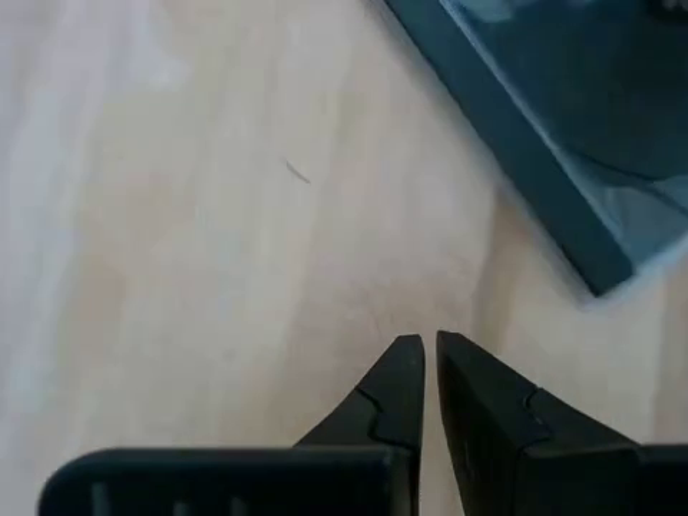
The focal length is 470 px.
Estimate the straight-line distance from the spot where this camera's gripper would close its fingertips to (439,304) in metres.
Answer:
0.021

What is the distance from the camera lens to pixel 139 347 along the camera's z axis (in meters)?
0.139

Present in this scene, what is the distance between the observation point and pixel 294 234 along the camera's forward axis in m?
0.138

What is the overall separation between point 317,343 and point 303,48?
93 mm

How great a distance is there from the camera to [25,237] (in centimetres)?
15.1

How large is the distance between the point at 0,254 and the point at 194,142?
6.8 cm

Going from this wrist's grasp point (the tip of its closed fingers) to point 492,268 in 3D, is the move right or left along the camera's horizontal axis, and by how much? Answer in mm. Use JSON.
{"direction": "right", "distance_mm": 22}

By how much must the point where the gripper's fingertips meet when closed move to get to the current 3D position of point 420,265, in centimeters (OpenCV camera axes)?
(0.2, -1.8, 2.1)

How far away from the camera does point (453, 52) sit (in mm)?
132

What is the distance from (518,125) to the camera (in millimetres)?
125

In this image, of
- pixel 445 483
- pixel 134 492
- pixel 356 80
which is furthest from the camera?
pixel 356 80

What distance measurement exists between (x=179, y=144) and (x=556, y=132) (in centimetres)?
11.3

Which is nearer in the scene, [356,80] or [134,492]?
[134,492]

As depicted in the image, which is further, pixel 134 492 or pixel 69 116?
pixel 69 116

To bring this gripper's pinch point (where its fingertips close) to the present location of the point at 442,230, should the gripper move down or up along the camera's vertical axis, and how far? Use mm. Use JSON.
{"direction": "up", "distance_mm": 28}

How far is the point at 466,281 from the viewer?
0.412 feet

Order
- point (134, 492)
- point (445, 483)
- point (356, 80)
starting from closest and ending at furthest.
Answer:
1. point (134, 492)
2. point (445, 483)
3. point (356, 80)

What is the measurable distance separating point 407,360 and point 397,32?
0.352ft

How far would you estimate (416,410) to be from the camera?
0.069 meters

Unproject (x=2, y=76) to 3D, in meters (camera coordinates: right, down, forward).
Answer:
(-0.113, -0.060, 0.164)

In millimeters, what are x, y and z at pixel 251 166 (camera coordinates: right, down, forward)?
(-28, -28, 145)

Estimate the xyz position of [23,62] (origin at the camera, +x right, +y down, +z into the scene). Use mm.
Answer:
(-107, -65, 164)

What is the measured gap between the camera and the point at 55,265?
147 mm

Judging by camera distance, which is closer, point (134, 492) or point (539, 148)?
point (134, 492)

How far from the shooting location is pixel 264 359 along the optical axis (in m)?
0.133

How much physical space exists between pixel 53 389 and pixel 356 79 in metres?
0.127

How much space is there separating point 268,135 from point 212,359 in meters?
0.069
